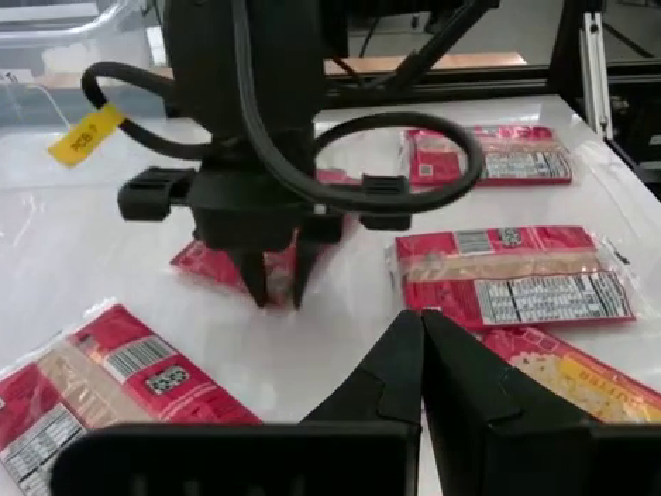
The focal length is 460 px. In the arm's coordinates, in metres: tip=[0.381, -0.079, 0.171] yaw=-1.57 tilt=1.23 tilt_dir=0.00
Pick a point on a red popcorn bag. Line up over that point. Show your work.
Red popcorn bag: pixel (526, 157)
Spot straight below the gripper: below the picture
Offset right in the picture ≈ 0.138 m
Offset up in the picture ≈ 0.351 m
Picture right, in the arm's axes = (cos(yaw), sin(yaw)) = (cos(-1.57), sin(-1.57)) = (0.001, -1.000)
Picture up, in the arm's axes = (-sin(yaw), cos(yaw)) = (1.000, 0.001)
Move = offset right · picture right + offset up · picture up = 0.138 · (0.001, -1.000) + 0.351 · (1.000, 0.001) = (0.351, -0.138) m
New position = tip + move = (0.381, -0.079) + (0.351, -0.138) = (0.732, -0.217) m
Length of the move = √(0.351² + (-0.138)²) = 0.377 m
Lined up already (within 0.02 m)? 0.377 ≥ 0.02, so no
